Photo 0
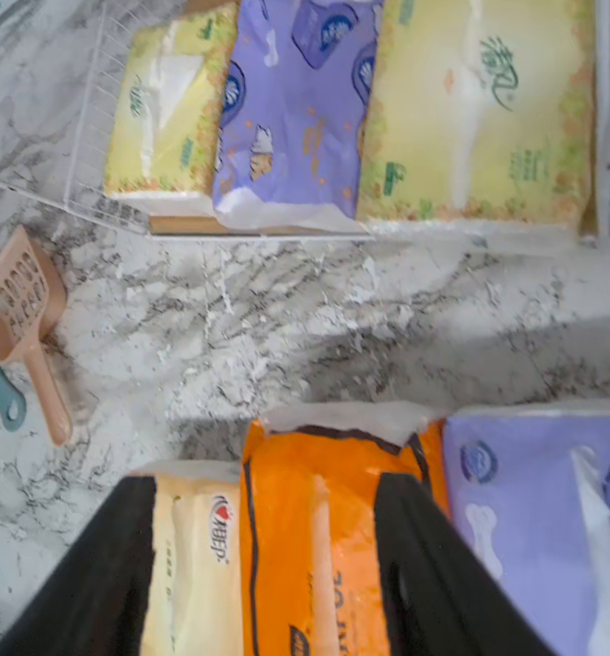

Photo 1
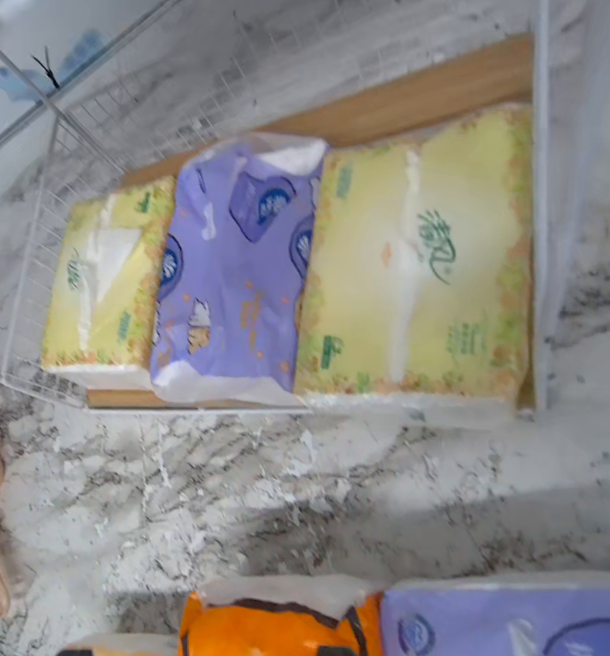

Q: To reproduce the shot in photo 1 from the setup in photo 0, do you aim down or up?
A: up
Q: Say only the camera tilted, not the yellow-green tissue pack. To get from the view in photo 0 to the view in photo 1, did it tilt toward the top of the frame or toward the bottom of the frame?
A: toward the top of the frame
